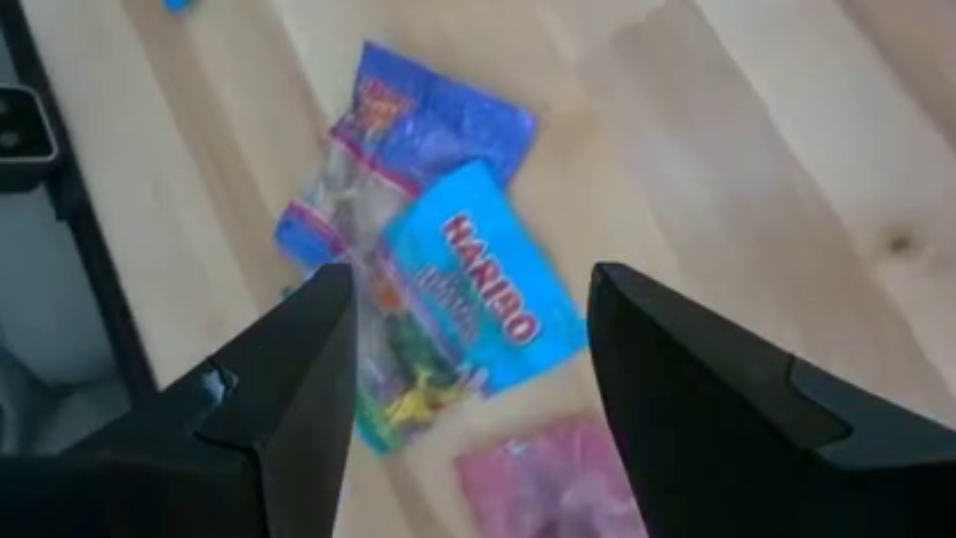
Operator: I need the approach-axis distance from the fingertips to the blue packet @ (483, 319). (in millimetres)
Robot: 121mm from the fingertips.
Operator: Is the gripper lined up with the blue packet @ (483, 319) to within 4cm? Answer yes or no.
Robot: no
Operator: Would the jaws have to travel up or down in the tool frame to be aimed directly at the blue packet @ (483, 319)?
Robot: It's down in the gripper's frame.
